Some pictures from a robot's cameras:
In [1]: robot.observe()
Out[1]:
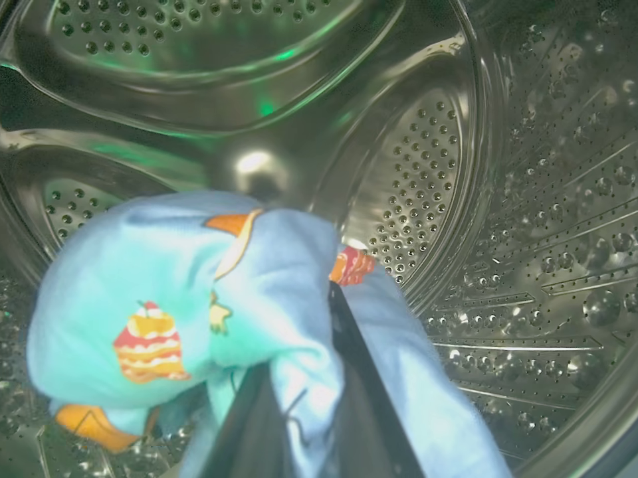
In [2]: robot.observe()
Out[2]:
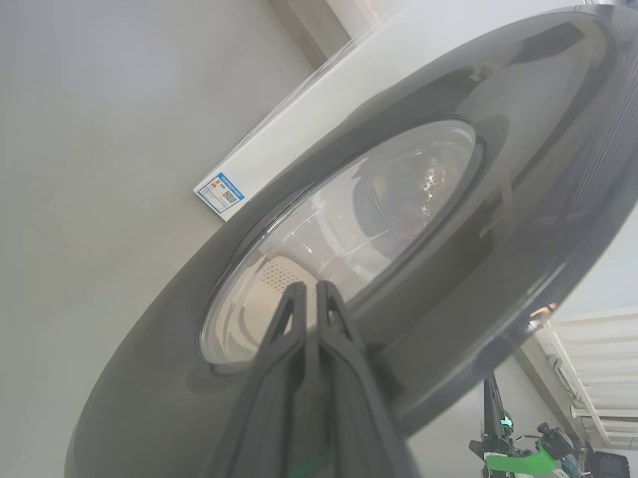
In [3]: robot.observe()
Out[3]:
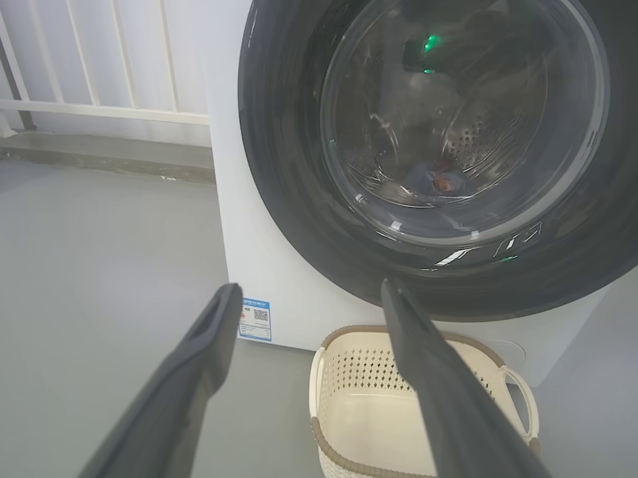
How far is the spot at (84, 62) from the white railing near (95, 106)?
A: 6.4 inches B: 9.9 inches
A
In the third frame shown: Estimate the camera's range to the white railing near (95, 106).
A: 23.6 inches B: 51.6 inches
B
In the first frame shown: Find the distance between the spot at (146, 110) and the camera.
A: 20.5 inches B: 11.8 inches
B
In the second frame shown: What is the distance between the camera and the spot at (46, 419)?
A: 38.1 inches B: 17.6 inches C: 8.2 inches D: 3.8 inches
B
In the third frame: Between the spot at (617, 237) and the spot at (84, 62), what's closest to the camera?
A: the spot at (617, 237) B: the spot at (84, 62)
A
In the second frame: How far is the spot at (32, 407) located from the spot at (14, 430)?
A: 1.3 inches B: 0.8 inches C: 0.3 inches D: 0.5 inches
A
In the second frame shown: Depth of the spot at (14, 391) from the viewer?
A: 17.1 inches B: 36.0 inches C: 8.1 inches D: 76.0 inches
A
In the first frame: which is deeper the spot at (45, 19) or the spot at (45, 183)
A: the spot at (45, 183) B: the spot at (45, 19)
A
